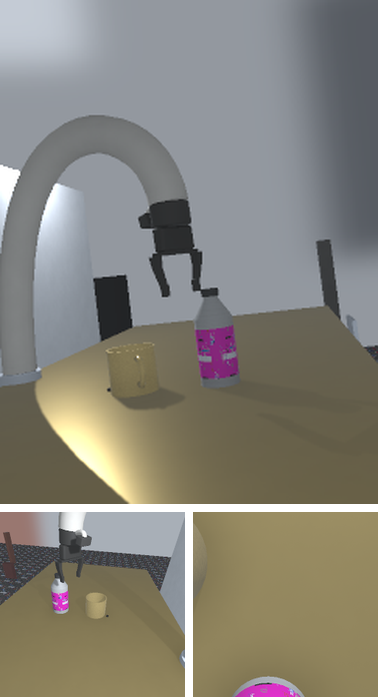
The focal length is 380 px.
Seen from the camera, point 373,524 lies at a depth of 28.1 centimetres.
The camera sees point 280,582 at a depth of 28.5 centimetres.
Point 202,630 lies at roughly 28.8 centimetres from the camera.
